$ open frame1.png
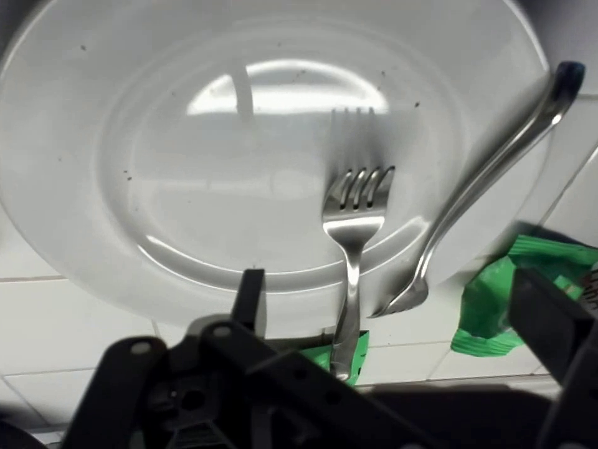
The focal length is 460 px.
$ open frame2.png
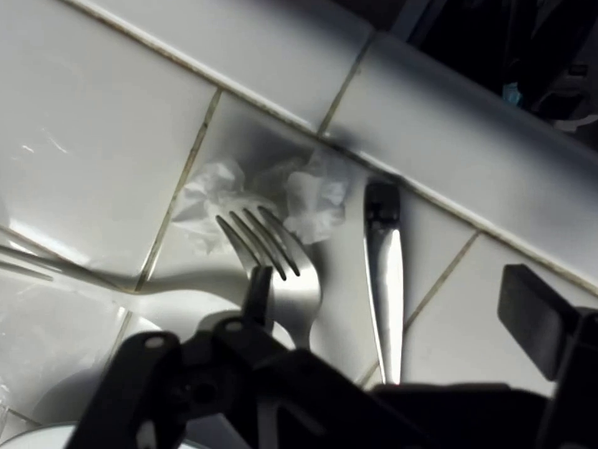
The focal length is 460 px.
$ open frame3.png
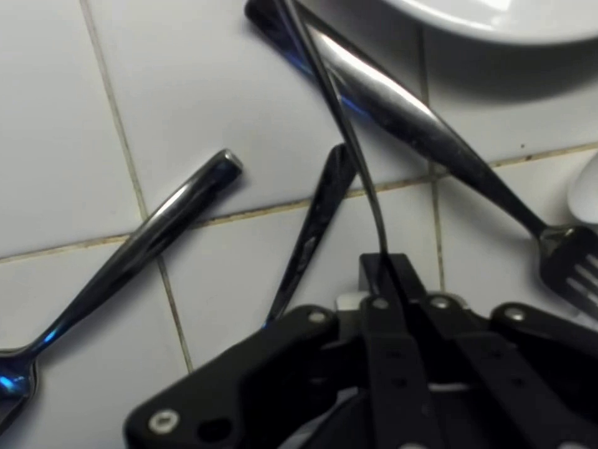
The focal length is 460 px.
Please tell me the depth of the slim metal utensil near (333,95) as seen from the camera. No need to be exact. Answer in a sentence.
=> The range from the camera to the slim metal utensil near (333,95) is 16 cm.
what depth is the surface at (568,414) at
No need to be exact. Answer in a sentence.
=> From the viewpoint of this photo, the surface at (568,414) is 8 cm away.
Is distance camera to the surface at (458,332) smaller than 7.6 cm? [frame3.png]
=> No.
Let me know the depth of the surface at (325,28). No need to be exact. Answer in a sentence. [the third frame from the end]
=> The surface at (325,28) appears at a camera distance of 14 cm.
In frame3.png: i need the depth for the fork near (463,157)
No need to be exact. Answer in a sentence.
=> From the lens, the fork near (463,157) is about 16 cm away.
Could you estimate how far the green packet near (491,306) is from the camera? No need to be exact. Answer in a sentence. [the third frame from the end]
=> The range from the camera to the green packet near (491,306) is 27 cm.
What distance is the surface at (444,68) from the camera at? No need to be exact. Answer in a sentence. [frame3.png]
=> The distance between the lens and the surface at (444,68) is 17 cm.
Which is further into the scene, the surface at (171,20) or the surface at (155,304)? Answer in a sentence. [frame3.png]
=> Depth comparison of the surface at (171,20) and the surface at (155,304): the farther is the surface at (155,304).
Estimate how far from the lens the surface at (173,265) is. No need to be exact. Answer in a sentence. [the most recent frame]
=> From the lens, the surface at (173,265) is about 18 cm away.
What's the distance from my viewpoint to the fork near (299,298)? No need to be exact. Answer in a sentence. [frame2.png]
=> The fork near (299,298) has a depth from the camera of 19 cm.
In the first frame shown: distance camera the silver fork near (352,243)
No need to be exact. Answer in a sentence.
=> Along the camera's viewing axis, the silver fork near (352,243) is 22 cm out.
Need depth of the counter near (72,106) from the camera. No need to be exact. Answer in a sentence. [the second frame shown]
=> The counter near (72,106) has a depth from the camera of 18 cm.
